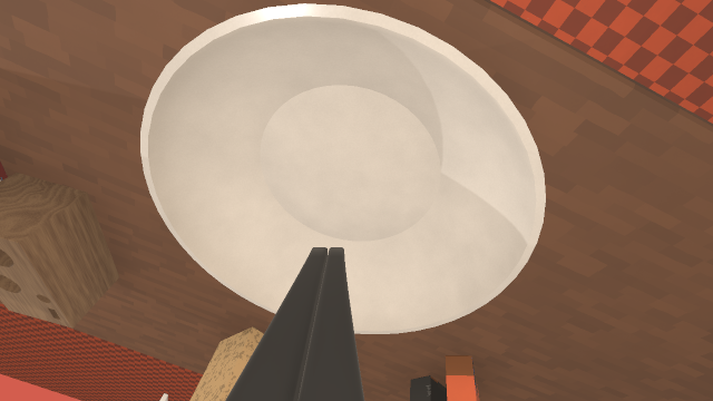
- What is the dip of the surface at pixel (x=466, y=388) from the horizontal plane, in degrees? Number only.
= 90
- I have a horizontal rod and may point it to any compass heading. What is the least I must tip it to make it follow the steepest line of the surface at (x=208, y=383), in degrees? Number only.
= 90
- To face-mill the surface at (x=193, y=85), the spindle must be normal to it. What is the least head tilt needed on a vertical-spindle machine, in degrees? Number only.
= 59
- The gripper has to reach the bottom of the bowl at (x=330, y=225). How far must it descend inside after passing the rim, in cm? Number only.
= 5
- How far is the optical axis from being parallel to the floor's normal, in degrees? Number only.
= 39
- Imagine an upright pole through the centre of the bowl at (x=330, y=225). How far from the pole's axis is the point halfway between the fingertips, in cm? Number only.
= 2
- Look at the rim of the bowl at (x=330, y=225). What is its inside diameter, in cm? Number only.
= 20
